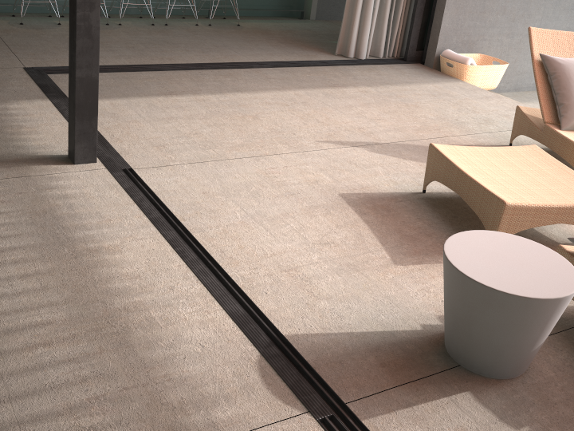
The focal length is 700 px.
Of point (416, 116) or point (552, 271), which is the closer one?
point (552, 271)

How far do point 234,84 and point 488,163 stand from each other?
96.8 inches

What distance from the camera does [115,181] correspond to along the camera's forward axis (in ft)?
11.8

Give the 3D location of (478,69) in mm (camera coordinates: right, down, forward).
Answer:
(1839, -1403, 6685)

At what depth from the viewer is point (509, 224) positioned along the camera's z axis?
335cm

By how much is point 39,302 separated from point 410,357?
1366mm

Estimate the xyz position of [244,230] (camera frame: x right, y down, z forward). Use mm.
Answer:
(-202, 68, 3345)

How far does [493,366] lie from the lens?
8.29ft

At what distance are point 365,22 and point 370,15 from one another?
82 mm

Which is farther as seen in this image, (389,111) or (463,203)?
(389,111)

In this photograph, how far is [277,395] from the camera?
2.31 meters

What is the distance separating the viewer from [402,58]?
714 centimetres

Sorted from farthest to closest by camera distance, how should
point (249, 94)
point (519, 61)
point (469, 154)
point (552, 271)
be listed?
1. point (519, 61)
2. point (249, 94)
3. point (469, 154)
4. point (552, 271)

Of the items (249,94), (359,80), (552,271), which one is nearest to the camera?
(552,271)

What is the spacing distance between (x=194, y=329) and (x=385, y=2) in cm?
505

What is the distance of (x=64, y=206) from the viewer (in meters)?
3.29

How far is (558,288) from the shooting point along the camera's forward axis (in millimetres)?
2391

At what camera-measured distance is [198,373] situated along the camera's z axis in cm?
235

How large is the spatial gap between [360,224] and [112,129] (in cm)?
174

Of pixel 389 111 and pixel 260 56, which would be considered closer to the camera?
pixel 389 111

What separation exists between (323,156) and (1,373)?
2560 millimetres

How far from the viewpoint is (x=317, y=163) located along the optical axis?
13.9ft

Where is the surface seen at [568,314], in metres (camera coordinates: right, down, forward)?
(1.19, 0.42, 3.02)
